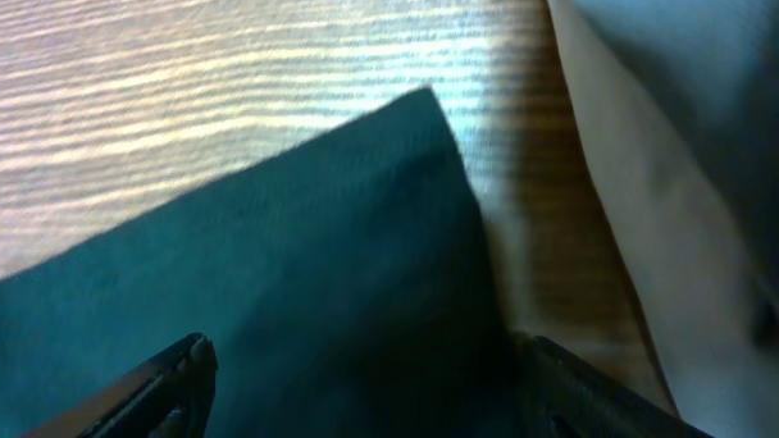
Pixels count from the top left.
To aim the arm at the grey garment near <657, 156>, jog it 3 inches right and 2 inches up.
The forward distance from the fingertips along the tool axis to the grey garment near <657, 156> is 1 inch.
The along-axis distance from the fingertips to the black cloth near <313, 260> works out to 1 inch.
In this image, the black cloth near <313, 260> sits on the gripper's left.
